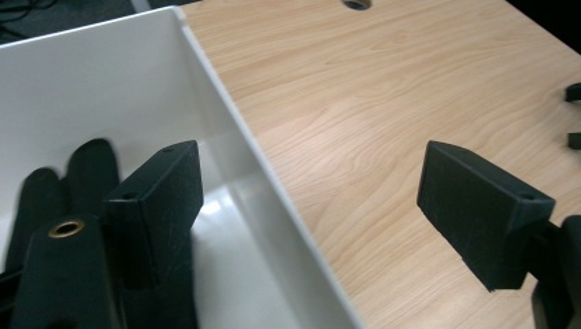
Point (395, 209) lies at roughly 0.297 meters from the camera.
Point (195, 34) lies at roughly 0.391 meters from the camera.
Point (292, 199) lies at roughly 0.290 meters from the camera.
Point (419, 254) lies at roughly 0.277 meters from the camera.
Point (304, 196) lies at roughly 0.293 meters from the camera.
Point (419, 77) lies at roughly 0.397 meters from the camera.
